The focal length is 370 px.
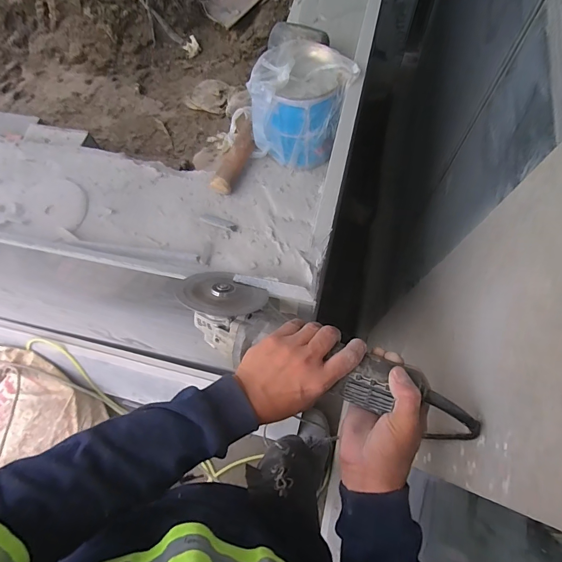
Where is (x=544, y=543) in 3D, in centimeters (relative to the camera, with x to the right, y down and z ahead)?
(20.9, 20.8, 29.1)

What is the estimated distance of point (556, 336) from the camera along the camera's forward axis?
0.300 metres

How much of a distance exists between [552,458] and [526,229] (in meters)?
0.226

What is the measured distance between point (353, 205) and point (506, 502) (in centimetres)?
128.9

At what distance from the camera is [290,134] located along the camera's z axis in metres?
0.495

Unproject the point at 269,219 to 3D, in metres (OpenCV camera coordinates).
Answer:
(-0.017, -0.089, 0.530)

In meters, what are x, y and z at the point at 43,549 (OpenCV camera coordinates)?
(-0.174, 0.196, 0.268)

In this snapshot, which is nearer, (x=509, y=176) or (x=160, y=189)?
(x=509, y=176)

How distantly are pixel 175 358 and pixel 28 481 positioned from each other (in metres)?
0.960

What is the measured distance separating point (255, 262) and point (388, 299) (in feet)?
2.672

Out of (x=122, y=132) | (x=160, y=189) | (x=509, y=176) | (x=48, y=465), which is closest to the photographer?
(x=48, y=465)

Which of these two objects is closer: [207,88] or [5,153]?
[5,153]

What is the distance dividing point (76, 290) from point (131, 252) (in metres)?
1.131

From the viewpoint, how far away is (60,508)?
0.268 meters

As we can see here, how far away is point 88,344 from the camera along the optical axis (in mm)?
1302

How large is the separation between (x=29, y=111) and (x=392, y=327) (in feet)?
3.192

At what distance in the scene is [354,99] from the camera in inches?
17.35

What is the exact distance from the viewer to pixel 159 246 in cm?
51.7

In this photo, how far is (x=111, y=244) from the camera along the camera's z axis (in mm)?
515

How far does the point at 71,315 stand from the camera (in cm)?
150.6

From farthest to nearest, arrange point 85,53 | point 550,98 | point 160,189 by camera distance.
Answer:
point 85,53
point 160,189
point 550,98

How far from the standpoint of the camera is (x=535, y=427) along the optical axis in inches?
11.81

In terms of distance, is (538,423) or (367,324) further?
(367,324)
